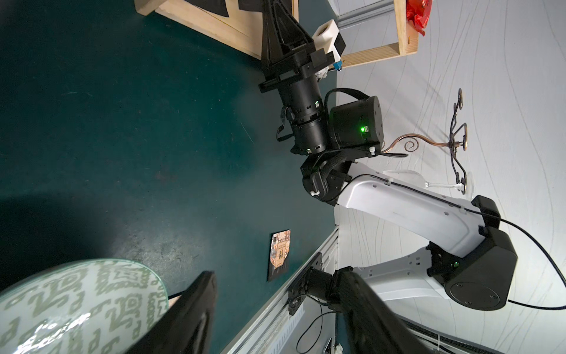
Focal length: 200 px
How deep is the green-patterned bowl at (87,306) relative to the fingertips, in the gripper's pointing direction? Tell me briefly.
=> 3.4 cm in the pointing direction.
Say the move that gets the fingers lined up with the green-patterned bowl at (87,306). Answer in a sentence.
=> You'd go 15.5 cm to the left and 7.6 cm down.
